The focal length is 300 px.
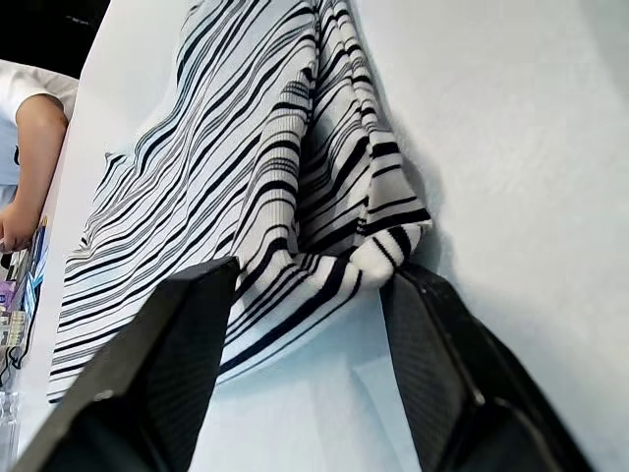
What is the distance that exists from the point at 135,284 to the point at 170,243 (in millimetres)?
47

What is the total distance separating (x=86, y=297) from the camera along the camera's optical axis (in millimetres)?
248

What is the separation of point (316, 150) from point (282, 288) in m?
0.057

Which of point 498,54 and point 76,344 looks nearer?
point 498,54

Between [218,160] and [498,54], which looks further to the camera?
[218,160]

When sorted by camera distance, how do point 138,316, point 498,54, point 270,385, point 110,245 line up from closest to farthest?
1. point 138,316
2. point 498,54
3. point 270,385
4. point 110,245

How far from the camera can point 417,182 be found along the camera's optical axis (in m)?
0.094

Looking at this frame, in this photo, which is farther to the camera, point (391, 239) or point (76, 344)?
point (76, 344)

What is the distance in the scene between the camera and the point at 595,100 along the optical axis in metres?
0.070

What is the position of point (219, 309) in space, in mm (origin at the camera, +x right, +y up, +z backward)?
(-26, -15, -80)

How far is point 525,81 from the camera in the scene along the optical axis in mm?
80

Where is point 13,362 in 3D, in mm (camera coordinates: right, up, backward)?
(-475, -173, -457)

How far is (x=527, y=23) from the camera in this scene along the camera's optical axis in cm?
8.2

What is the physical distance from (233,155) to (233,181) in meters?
0.015

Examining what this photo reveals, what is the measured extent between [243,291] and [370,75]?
90 mm

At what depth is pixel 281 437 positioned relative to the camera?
11.6 centimetres

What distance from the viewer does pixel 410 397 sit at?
0.069 m

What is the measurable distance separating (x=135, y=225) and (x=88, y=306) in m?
0.082

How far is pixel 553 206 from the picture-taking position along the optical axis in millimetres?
72

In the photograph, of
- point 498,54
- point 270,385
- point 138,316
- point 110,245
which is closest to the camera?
point 138,316

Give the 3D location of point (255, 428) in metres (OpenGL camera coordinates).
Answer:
(-0.026, -0.074, -0.126)

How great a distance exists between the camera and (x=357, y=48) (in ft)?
0.373

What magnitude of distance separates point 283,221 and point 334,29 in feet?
0.279
